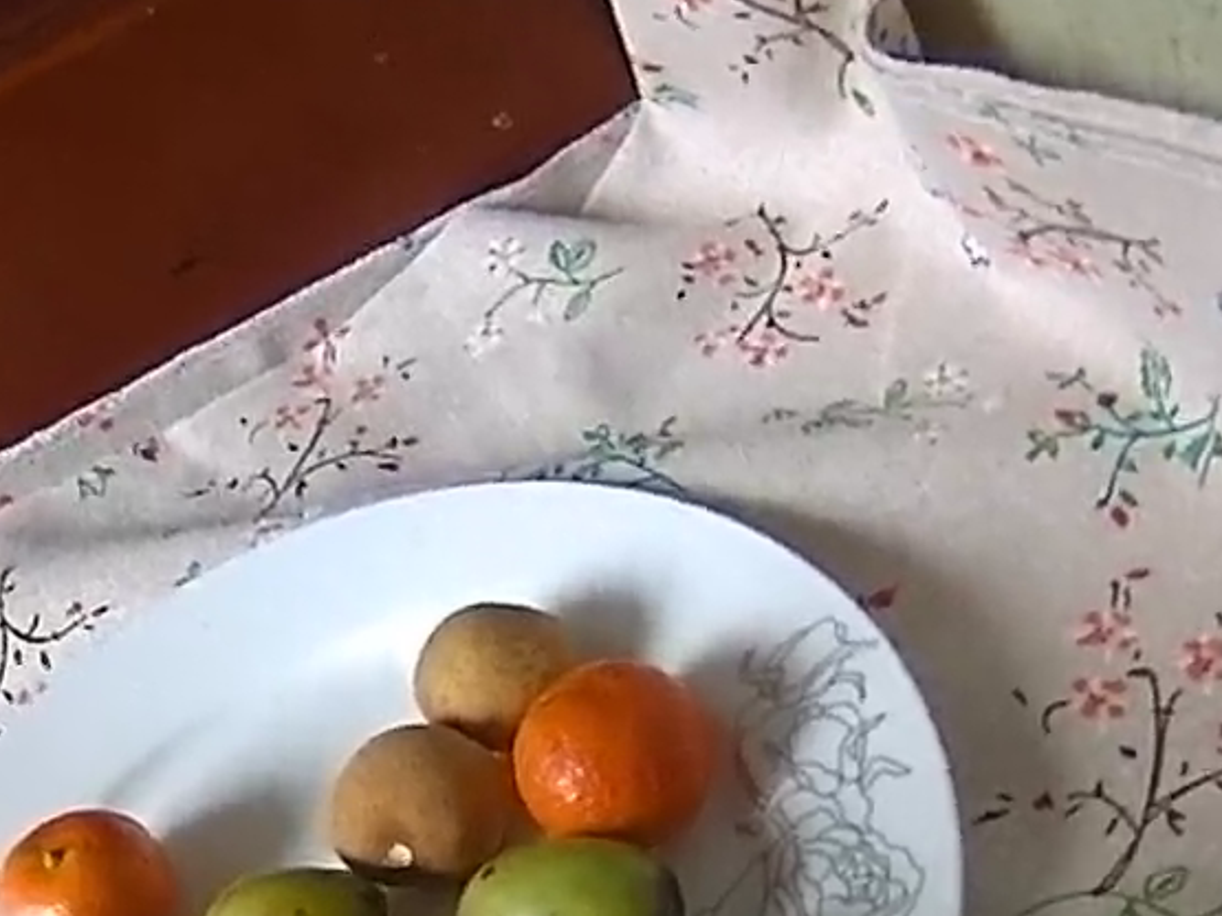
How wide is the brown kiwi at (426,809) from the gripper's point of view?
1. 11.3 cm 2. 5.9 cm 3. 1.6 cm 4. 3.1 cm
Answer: 4
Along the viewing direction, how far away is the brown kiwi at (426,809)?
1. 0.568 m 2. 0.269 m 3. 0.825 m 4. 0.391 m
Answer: 2
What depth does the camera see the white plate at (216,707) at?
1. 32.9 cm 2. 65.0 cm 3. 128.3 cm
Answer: 1
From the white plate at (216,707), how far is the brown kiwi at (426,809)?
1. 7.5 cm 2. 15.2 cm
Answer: 1
